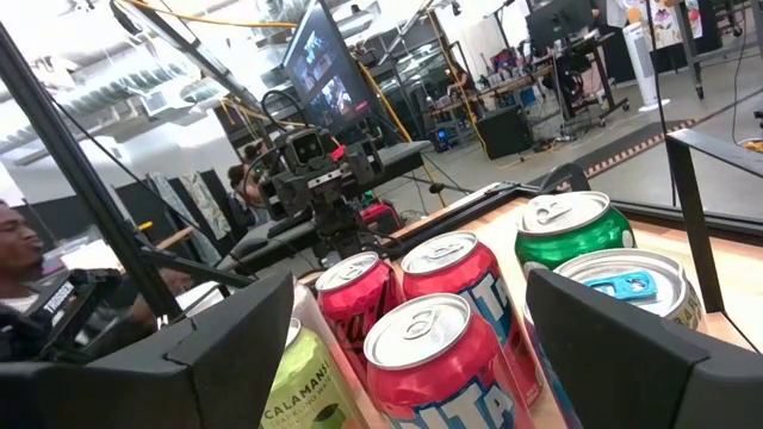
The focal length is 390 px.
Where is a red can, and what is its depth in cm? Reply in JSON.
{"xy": [441, 379], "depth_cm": 15.7}
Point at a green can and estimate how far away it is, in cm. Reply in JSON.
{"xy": [574, 225], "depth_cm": 20.5}
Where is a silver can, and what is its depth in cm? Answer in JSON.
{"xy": [628, 284], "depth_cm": 14.4}
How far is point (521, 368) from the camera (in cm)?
25.0
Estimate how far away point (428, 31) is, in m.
5.021
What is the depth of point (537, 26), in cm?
397.6
